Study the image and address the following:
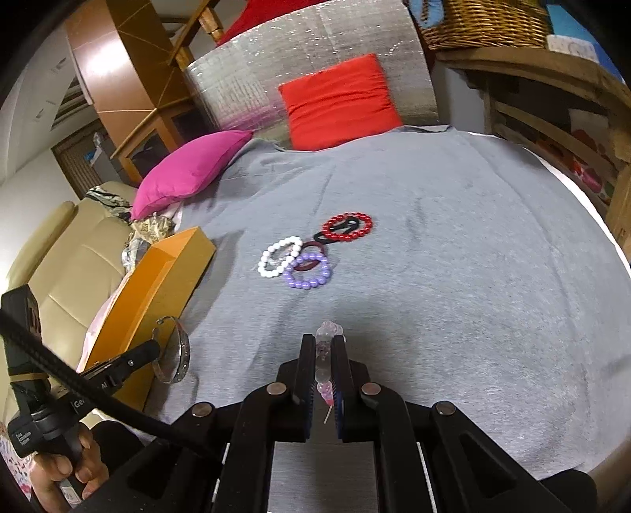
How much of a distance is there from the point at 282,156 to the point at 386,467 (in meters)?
0.777

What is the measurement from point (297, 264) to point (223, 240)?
23.2cm

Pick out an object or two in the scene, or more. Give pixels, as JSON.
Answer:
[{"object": "pale pink bead bracelet", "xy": [329, 326]}, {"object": "beige sofa", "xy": [79, 257]}]

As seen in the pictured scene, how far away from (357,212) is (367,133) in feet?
1.679

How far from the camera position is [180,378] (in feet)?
0.543

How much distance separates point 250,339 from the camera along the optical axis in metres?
0.268

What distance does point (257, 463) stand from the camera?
4.3cm

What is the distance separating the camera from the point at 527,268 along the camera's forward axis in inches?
7.63

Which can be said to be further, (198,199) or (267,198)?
(198,199)

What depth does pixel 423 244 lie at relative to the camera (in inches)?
10.65

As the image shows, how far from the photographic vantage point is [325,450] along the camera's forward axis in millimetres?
161

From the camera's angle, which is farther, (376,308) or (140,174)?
(140,174)

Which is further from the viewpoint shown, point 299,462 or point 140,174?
point 140,174

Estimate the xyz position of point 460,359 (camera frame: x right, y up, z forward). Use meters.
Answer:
(0.118, -0.068, 0.172)

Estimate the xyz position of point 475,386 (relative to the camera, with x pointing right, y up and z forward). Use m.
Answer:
(0.125, -0.087, 0.152)

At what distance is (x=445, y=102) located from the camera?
2.367 ft

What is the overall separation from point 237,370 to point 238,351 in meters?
0.024

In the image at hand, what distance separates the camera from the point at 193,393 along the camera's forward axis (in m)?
0.247
